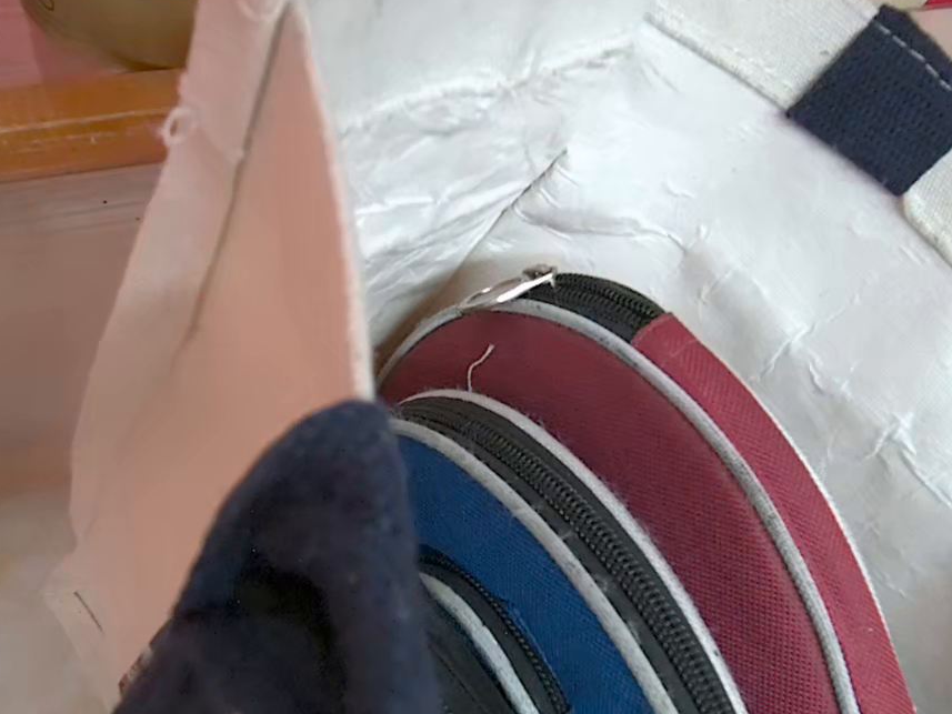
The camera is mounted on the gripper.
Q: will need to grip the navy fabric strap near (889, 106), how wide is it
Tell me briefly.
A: Close to 3 cm.
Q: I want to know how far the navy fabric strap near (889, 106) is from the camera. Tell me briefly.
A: Maybe 15 cm.
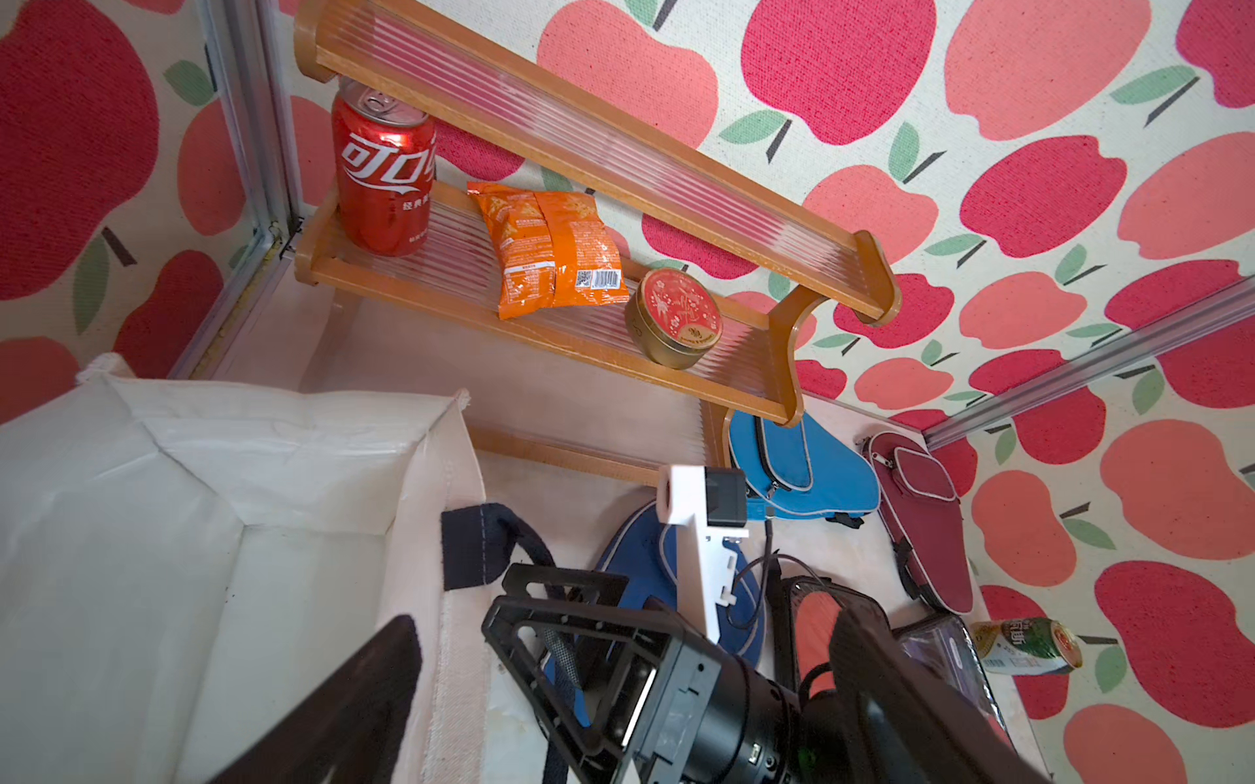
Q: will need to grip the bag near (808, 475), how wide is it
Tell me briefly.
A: Close to 16 cm.
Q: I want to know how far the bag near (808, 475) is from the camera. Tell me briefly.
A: Maybe 63 cm.
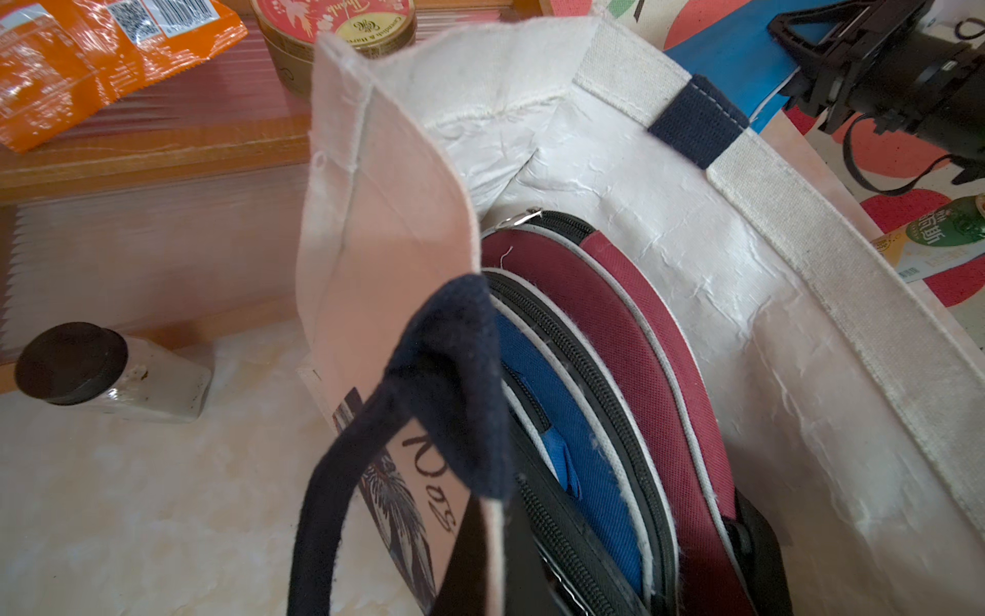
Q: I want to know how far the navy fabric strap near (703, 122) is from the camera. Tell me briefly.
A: Maybe 16 cm.
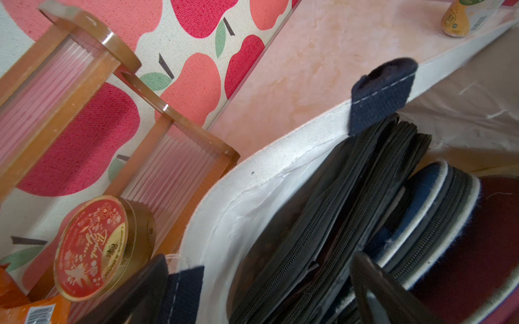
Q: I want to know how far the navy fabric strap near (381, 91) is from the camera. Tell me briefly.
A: Maybe 9 cm.
